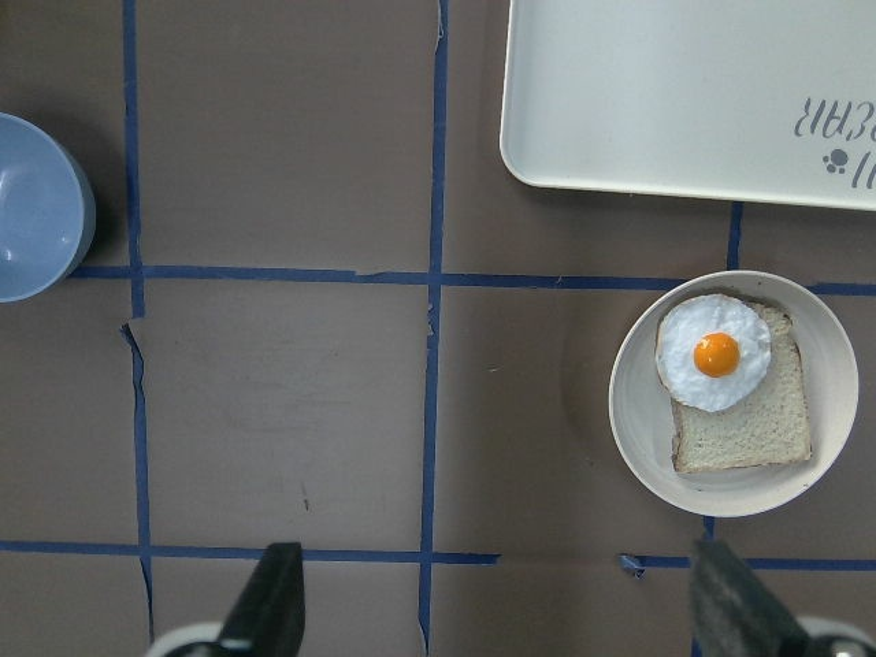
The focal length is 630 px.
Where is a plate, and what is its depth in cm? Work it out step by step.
Location: (639, 411)
Opposite edges: (733, 271), (733, 515)
Size in pixels = 515 - 271 = 244 px
Physical size ≈ 20.0 cm
Depth = focal length * physical size / size in pixels = 630 * 20.0 / 244 = 51.6 cm
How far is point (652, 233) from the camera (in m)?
0.513
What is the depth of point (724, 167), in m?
0.504
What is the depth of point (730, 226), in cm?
51.3
